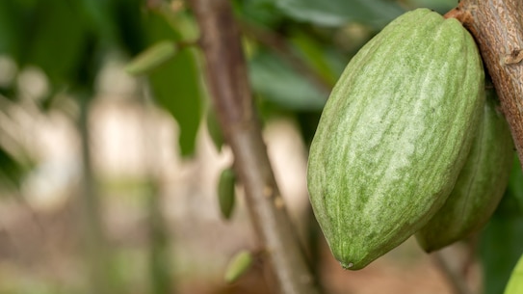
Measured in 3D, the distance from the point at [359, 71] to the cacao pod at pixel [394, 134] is 47 mm.
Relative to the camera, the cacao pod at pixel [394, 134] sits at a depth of 685 mm.
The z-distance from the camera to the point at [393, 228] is 687 mm.
